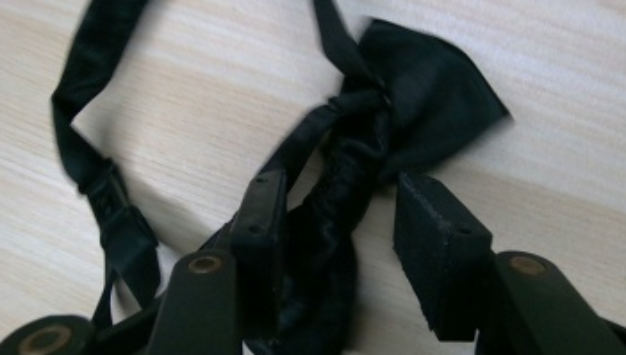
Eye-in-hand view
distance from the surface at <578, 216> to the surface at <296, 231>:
3 inches.
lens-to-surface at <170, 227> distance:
5 inches.
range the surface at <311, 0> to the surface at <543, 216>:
4 inches.
